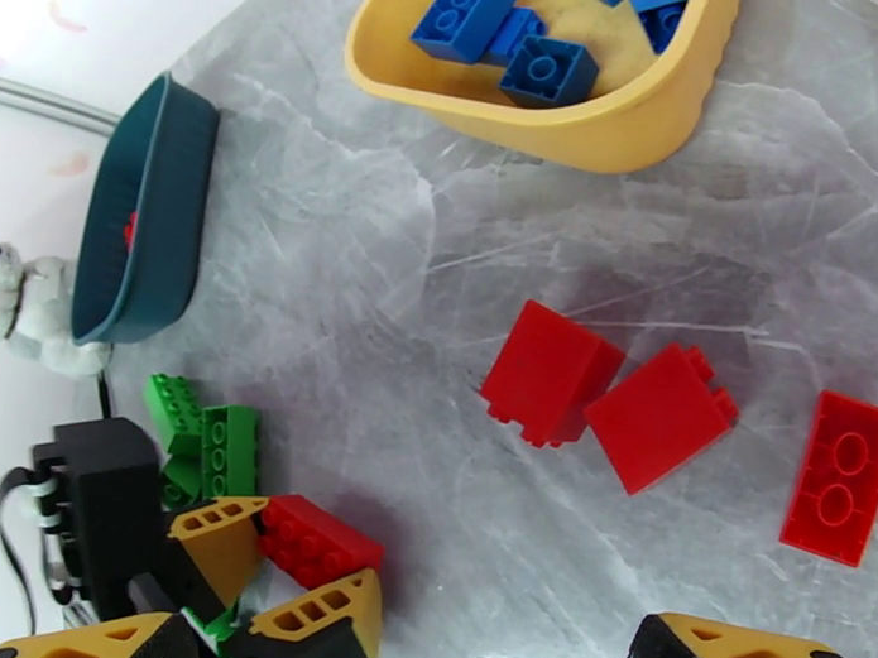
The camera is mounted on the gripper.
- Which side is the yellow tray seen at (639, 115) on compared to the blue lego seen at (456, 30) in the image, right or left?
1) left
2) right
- 2) right
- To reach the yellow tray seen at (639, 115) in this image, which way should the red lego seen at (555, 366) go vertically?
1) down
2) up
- 2) up
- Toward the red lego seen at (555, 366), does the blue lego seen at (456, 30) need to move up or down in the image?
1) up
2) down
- 2) down
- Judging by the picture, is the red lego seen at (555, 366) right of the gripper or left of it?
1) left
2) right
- 2) right
